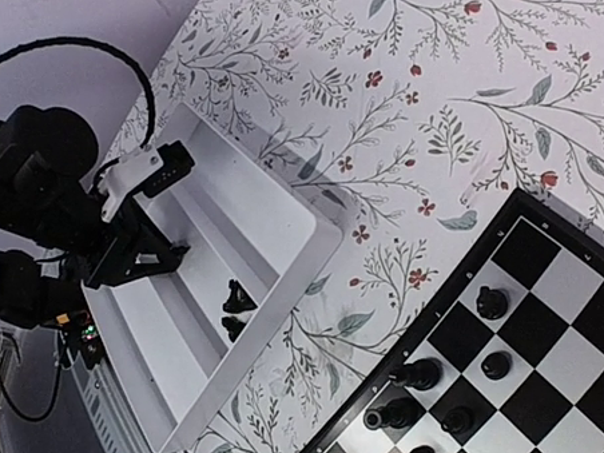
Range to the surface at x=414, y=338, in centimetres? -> 27.3 centimetres or so.
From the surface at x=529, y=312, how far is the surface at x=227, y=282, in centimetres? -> I'd say 26.3 centimetres.
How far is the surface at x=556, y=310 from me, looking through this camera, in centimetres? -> The surface at x=556, y=310 sits about 22.4 centimetres away.
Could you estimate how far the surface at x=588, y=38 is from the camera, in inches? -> I'd say 10.3 inches.
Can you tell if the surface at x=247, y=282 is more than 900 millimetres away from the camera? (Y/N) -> N
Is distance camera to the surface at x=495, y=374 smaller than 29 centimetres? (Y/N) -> Y
